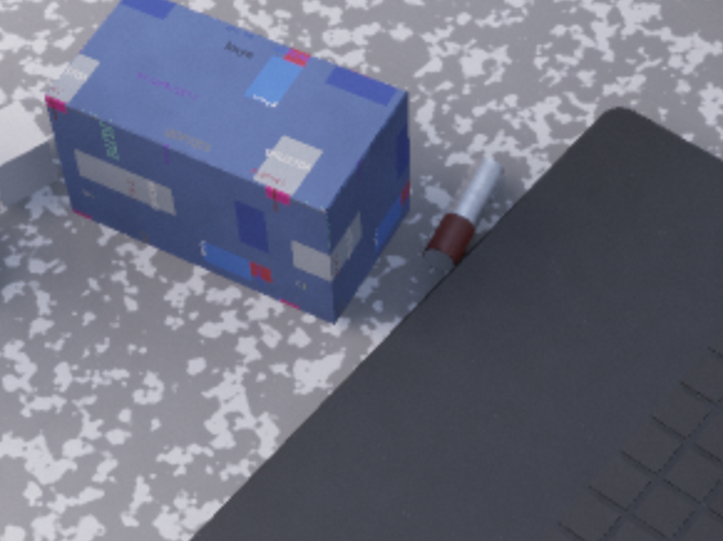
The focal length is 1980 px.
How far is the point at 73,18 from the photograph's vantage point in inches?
34.48

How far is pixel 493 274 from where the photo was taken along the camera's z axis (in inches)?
30.45

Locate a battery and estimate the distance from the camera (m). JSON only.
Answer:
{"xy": [463, 214], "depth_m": 0.788}

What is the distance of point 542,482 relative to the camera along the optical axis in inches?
28.30

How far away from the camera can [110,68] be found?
0.76 metres

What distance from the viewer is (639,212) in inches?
31.05

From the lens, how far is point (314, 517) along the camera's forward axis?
0.71 metres

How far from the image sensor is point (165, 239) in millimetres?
790
